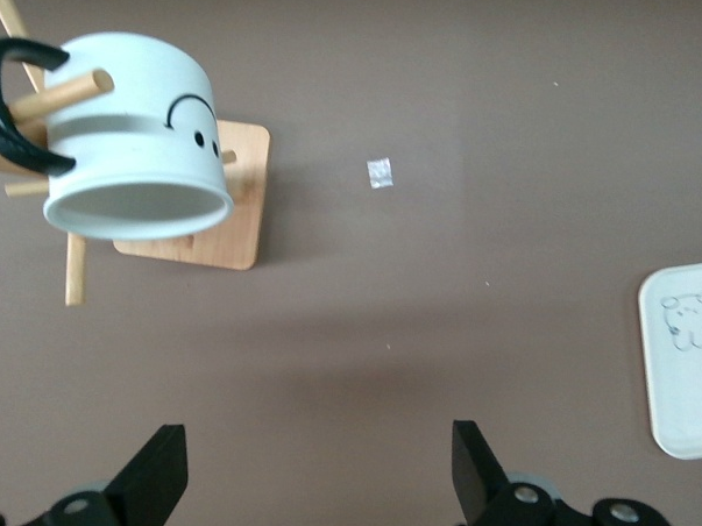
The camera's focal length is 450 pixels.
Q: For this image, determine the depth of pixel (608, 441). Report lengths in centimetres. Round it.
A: 52 centimetres
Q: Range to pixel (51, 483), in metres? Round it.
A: 0.54 metres
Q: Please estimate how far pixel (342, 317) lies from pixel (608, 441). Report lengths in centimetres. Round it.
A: 34 centimetres
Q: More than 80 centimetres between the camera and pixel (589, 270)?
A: No
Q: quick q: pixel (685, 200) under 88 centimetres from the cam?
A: Yes
